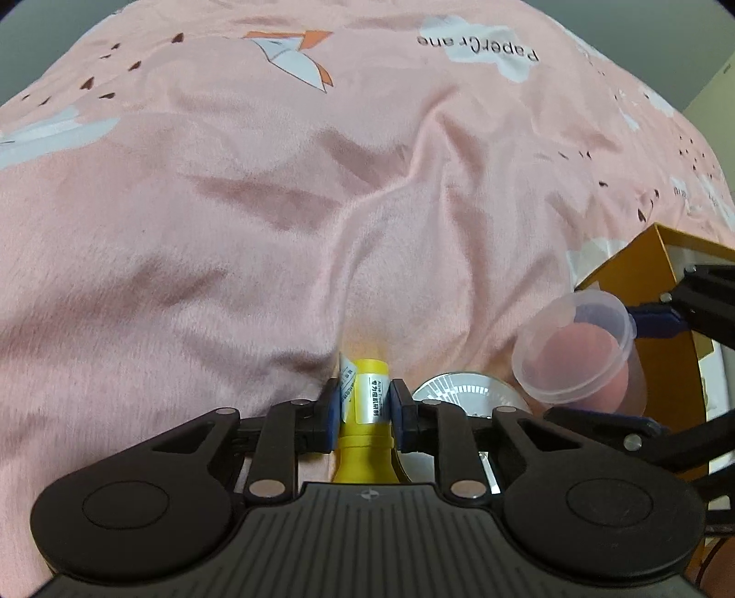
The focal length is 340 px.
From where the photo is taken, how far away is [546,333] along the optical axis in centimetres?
14.9

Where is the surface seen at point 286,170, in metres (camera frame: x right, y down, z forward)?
(-0.038, -0.061, 0.143)

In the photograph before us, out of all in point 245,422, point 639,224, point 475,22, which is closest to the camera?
point 245,422

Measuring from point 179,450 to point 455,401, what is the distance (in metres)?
0.116

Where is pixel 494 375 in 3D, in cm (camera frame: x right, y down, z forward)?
(6.9, 3.8, 17.8)

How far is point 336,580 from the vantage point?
3.7cm

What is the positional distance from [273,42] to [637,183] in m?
0.397

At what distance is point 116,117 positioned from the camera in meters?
0.099

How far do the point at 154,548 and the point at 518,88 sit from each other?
48.2cm

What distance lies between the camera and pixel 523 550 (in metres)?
0.041

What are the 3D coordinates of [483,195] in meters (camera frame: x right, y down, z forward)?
(0.070, -0.069, 0.196)

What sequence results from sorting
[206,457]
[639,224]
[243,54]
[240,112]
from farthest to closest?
[639,224]
[243,54]
[240,112]
[206,457]

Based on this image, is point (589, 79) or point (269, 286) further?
point (589, 79)

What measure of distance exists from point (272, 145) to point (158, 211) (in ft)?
0.224

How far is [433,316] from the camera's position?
165 millimetres

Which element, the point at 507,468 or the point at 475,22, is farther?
the point at 475,22

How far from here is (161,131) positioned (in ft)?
0.365

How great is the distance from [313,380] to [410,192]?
4.63 inches

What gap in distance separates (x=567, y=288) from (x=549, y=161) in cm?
10.2

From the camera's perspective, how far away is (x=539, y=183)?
0.207 meters

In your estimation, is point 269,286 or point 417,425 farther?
point 269,286

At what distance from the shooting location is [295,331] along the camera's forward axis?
0.402ft

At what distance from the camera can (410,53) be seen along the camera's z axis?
30.0 centimetres
